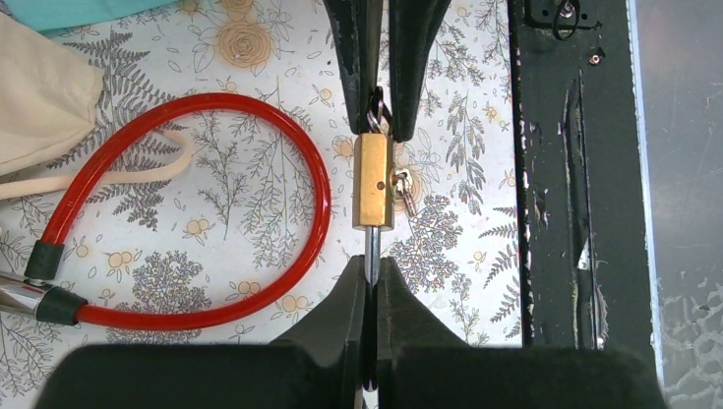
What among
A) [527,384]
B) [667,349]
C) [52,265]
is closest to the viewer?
[527,384]

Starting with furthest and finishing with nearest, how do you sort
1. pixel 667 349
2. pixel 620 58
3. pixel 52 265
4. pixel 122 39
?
1. pixel 620 58
2. pixel 667 349
3. pixel 122 39
4. pixel 52 265

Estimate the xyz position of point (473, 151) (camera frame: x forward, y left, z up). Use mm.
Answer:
(368, -99, 46)

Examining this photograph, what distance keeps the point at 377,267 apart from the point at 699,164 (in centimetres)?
42.9

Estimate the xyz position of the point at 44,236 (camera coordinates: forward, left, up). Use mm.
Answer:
(301, 220, -22)

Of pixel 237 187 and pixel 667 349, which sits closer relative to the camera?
pixel 237 187

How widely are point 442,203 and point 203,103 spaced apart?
0.682 ft

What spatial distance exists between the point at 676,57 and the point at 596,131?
0.124 metres

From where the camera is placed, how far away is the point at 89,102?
1.047 feet

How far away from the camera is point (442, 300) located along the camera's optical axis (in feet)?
1.151

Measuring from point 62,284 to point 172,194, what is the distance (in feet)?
0.328

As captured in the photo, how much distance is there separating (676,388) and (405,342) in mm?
428

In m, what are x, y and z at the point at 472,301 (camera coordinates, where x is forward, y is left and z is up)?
(0.354, -0.095, -0.082)

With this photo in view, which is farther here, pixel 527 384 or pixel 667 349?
pixel 667 349

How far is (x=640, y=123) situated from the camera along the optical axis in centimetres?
39.0

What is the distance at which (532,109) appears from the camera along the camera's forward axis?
0.379m

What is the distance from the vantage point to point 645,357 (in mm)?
365

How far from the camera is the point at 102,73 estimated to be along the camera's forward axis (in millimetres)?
326

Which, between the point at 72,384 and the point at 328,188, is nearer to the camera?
the point at 72,384

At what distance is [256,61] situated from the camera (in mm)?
351

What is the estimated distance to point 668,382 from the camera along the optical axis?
1.202 ft

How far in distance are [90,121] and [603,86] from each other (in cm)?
44.0

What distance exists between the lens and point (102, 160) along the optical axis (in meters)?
0.314
